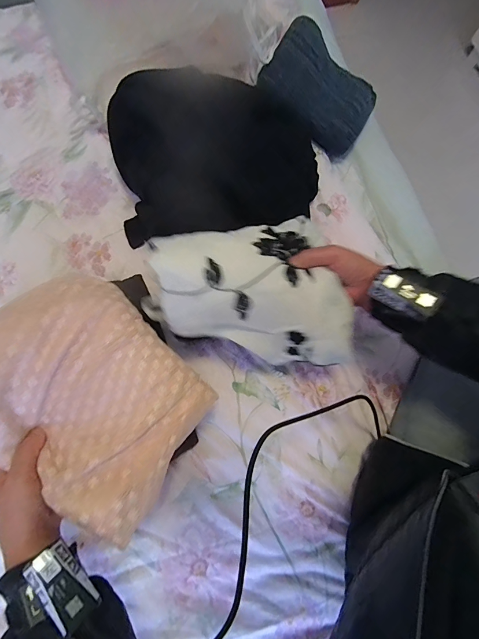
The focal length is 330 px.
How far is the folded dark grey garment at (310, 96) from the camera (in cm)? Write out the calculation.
Endpoints: (277, 45), (362, 131)
Real span ≈ 21.5 cm
Apparent span = sqrt((362 - 277)^2 + (131 - 45)^2) = 121 px
Distance from the camera = focal length * real span / apparent span = 330 * 21.5 / 121 = 58.6 cm
